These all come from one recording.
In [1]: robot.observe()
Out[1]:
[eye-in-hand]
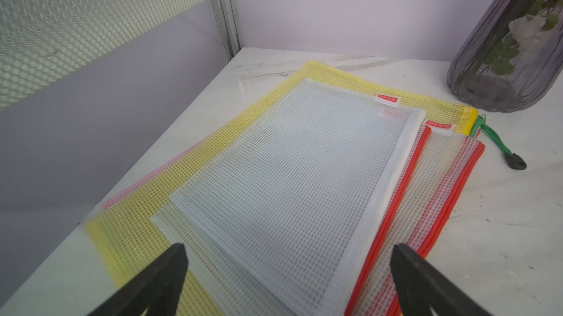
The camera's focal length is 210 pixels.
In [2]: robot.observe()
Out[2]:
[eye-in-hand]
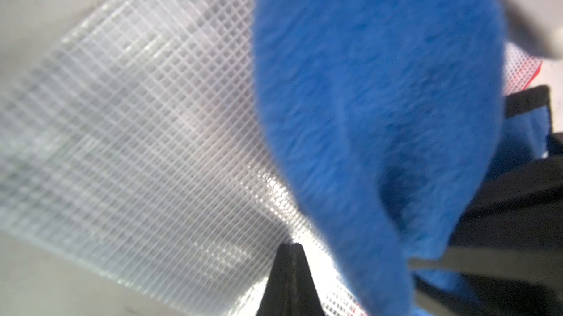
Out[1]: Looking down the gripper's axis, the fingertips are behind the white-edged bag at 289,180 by 11 cm.
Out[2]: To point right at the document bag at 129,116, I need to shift 5 cm to the left and 7 cm up.
